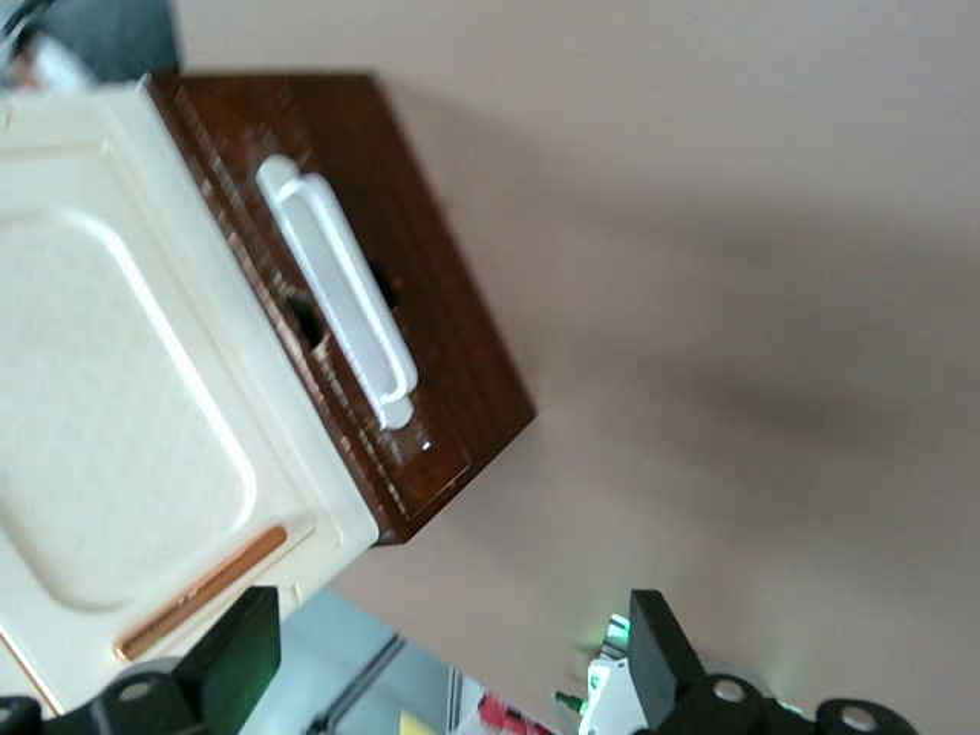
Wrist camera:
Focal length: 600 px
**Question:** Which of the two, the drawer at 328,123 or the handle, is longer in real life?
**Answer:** The drawer

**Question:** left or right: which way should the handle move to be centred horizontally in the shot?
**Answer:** Right

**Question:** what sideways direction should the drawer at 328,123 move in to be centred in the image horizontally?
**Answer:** Right

